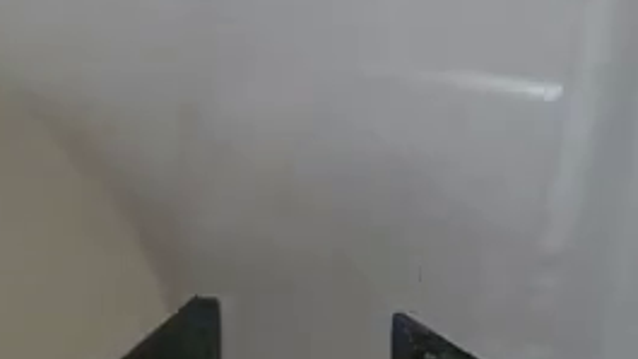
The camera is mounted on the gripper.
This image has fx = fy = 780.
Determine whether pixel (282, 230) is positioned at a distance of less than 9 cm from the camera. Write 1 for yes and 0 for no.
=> 0
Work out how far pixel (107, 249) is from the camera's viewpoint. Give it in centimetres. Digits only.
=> 19
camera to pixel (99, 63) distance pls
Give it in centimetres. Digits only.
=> 20
